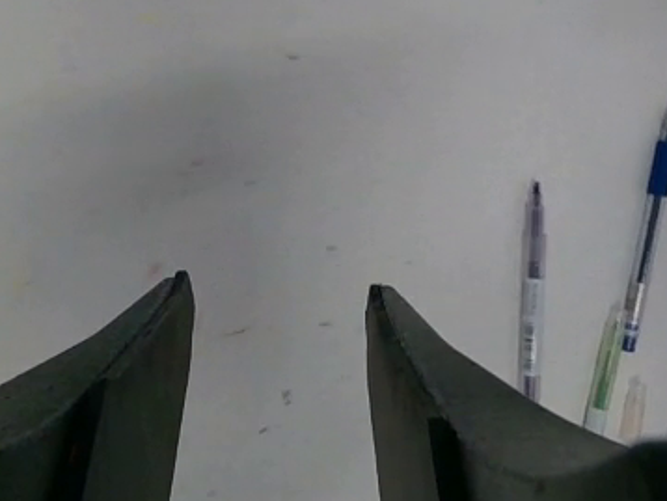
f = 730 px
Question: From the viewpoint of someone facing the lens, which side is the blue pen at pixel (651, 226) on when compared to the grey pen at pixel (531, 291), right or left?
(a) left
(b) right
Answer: (a) left

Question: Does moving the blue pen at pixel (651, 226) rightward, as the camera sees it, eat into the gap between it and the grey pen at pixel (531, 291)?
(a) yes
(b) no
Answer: (b) no

